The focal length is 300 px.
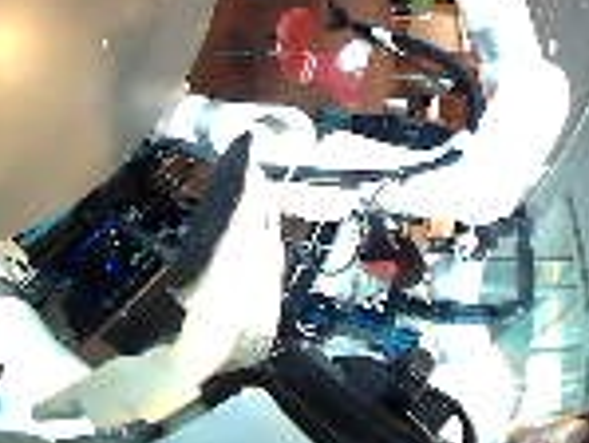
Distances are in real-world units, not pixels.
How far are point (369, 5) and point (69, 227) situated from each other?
4976 millimetres

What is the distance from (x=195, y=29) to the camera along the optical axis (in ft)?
1.506

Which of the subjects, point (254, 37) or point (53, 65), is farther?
point (254, 37)

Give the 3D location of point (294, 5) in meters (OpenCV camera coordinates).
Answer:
(-0.019, -1.701, 2.002)

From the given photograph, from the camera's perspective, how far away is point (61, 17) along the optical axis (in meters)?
0.264

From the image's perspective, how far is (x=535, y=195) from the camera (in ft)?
11.574

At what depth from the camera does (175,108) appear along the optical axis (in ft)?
1.687

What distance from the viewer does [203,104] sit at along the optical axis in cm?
50.4

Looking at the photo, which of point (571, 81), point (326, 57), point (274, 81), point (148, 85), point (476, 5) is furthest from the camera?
point (571, 81)

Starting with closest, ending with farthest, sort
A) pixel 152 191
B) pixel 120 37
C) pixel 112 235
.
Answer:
pixel 120 37, pixel 112 235, pixel 152 191

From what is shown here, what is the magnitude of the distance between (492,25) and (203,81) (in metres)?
1.558

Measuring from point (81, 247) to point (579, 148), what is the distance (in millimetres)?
4115

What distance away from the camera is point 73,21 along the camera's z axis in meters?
0.279

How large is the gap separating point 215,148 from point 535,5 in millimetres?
5306

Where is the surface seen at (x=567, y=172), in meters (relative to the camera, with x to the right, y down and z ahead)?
(3.161, -0.128, 2.856)

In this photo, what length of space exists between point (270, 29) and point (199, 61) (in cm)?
76.2

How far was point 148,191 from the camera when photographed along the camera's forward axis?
1.985 feet

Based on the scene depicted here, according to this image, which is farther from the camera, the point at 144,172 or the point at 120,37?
the point at 144,172

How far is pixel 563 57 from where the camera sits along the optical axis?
103.02 inches

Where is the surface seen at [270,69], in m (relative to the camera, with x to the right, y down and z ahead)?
(-0.191, -1.090, 2.036)

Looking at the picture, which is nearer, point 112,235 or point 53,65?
point 53,65

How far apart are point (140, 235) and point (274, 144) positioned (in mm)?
244

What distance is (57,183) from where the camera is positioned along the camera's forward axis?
37.3 centimetres
